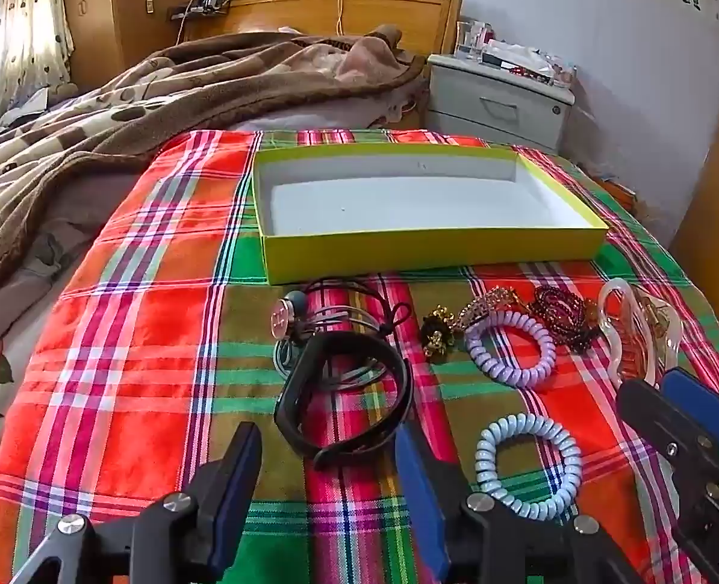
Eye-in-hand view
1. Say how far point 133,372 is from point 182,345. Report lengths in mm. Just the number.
30
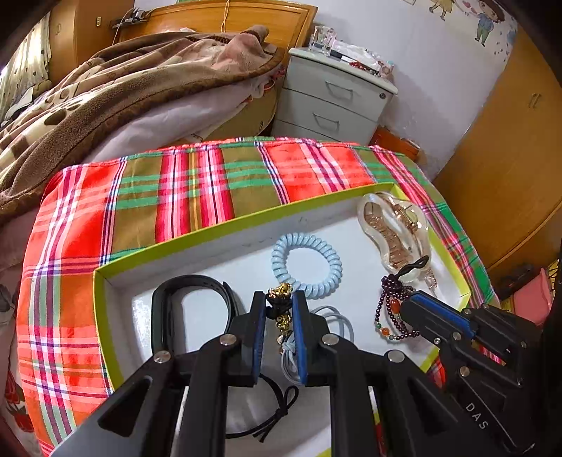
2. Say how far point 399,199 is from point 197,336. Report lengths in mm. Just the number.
197
